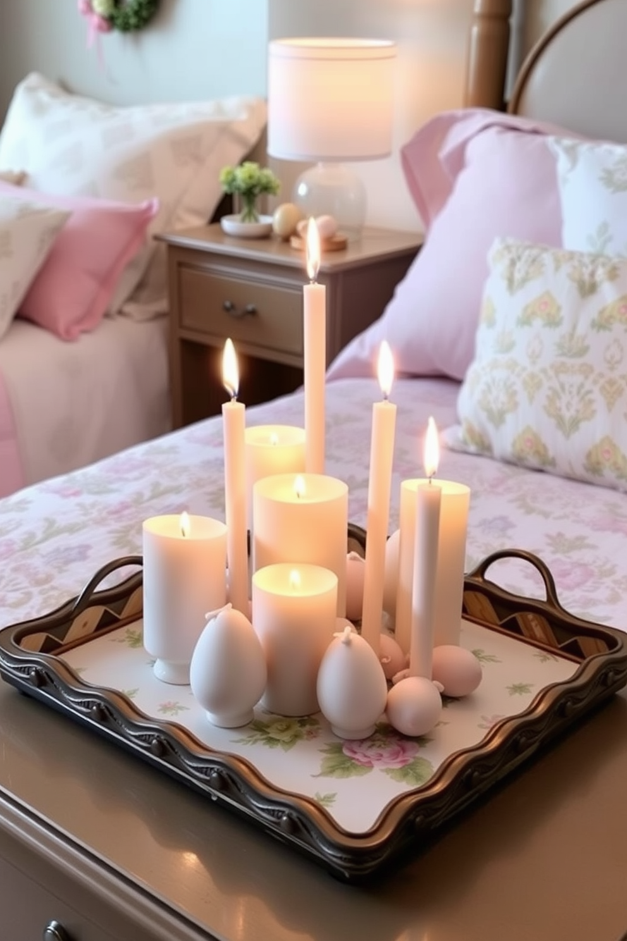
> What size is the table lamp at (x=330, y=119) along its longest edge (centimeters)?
41.4 centimeters.
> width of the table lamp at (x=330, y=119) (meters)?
0.264 meters.
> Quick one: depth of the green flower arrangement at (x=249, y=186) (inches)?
151.1 inches.
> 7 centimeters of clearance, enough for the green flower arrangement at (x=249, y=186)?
No.
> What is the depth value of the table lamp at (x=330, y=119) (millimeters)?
3563 millimeters.
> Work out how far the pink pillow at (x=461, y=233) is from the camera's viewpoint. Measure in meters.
3.221 meters.
